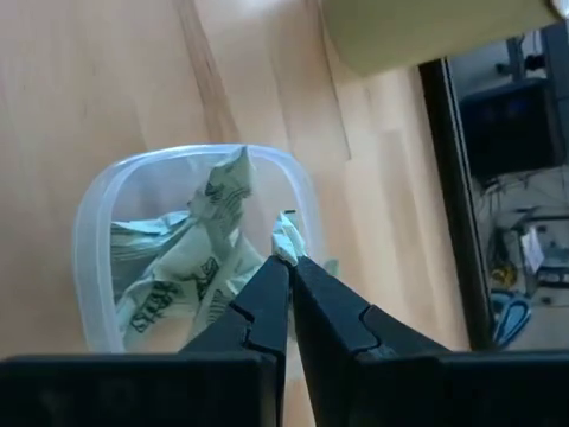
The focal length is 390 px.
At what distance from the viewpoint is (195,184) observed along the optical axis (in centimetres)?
17.8

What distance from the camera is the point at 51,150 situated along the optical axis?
0.449 feet

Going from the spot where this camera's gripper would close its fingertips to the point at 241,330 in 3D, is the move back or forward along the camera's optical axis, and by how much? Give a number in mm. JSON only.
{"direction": "back", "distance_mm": 45}

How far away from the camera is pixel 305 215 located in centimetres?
15.1

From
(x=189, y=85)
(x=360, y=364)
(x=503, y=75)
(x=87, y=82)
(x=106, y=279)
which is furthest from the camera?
(x=503, y=75)

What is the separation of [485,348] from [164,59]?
37.0 centimetres

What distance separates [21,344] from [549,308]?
385.6cm

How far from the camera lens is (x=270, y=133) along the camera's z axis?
21.6cm

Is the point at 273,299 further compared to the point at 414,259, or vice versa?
the point at 414,259

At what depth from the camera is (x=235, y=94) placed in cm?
20.0

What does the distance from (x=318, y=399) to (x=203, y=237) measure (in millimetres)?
69

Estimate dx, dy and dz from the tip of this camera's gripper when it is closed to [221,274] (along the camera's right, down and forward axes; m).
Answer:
(-0.026, 0.003, 0.023)

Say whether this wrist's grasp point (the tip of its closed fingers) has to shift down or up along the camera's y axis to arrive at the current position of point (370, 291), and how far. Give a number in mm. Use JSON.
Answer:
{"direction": "down", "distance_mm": 36}

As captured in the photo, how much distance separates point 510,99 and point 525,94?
0.076 metres

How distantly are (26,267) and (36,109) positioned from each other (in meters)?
0.057

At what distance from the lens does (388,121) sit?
30.4 cm

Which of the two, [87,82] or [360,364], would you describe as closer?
[360,364]

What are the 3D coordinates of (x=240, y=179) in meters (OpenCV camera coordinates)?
(-0.015, -0.011, 0.125)

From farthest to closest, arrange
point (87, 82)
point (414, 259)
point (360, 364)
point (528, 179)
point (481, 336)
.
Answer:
point (528, 179) → point (481, 336) → point (414, 259) → point (87, 82) → point (360, 364)

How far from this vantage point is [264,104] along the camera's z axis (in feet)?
0.704

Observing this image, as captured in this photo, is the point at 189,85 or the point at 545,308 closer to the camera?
the point at 189,85

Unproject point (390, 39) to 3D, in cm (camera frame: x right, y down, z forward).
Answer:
(6.5, -10.7, 24.0)

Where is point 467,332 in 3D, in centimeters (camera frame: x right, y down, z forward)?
(17.3, 11.3, 37.4)

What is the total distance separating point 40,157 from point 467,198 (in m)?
0.337

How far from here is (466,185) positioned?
361 millimetres

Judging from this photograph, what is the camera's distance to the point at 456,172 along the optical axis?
13.88 inches

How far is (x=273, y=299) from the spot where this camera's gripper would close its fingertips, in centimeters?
3.2
